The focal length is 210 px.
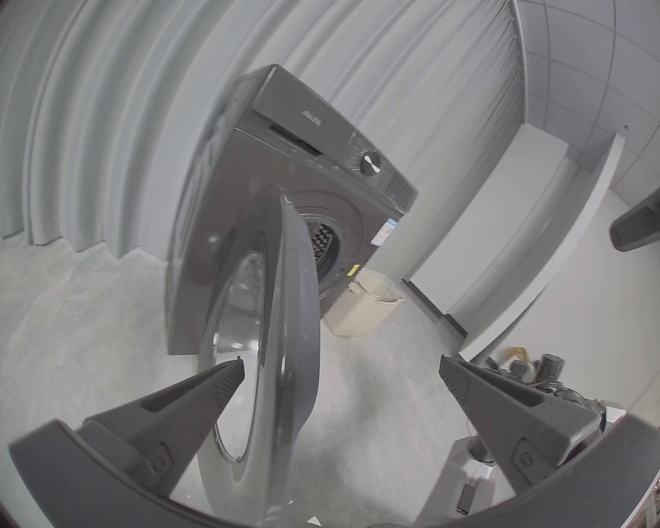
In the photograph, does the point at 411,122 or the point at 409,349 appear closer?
the point at 411,122

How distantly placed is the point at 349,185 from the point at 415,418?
46.92 inches

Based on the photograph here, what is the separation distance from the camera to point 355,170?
45.2 cm

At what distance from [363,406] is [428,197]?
5.406 ft

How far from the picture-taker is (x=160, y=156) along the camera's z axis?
0.588 metres

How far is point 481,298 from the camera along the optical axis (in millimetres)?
2311

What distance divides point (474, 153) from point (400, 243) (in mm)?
1169

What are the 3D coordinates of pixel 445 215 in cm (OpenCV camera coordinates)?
(127.4, -53.1, 208.3)

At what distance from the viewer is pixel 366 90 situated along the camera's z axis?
77.4 cm

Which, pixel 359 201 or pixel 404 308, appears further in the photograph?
pixel 404 308

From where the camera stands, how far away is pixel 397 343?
1.468 metres

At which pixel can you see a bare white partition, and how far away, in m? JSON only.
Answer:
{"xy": [515, 224], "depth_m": 1.984}

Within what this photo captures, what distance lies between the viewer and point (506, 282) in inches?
82.73

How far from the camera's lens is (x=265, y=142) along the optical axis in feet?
1.063

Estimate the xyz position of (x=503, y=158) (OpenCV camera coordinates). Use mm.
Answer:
(2232, -1354, 1983)

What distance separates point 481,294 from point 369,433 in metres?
2.410

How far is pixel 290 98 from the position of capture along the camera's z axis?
28.6cm

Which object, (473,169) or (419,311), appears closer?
(473,169)
